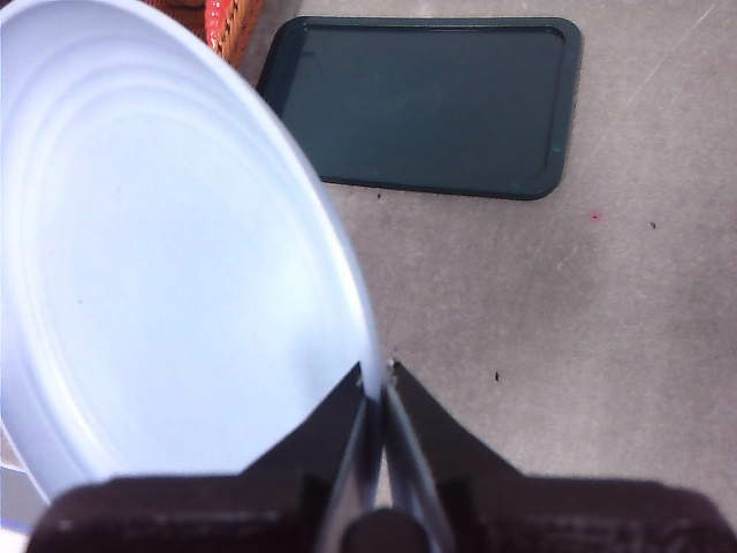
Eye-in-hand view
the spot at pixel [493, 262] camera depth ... 0.369 m
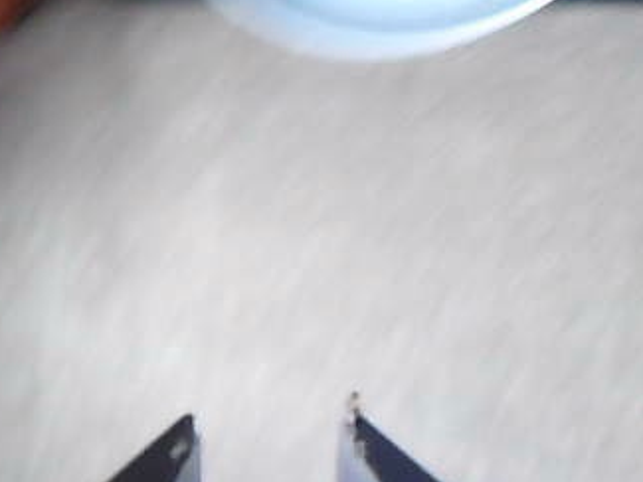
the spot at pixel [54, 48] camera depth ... 0.389 m
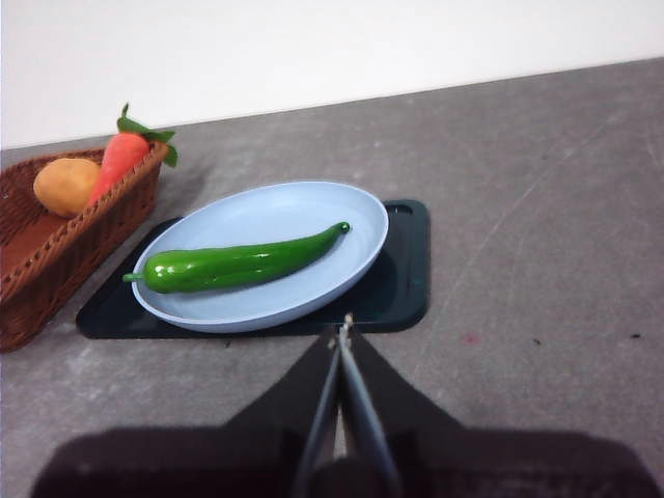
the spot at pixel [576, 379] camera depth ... 0.245 m
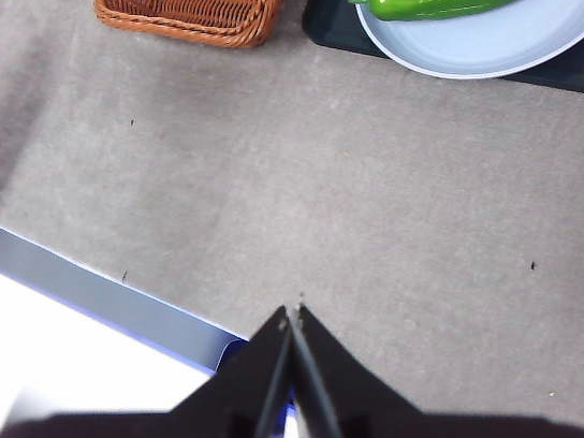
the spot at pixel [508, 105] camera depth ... 0.366 m
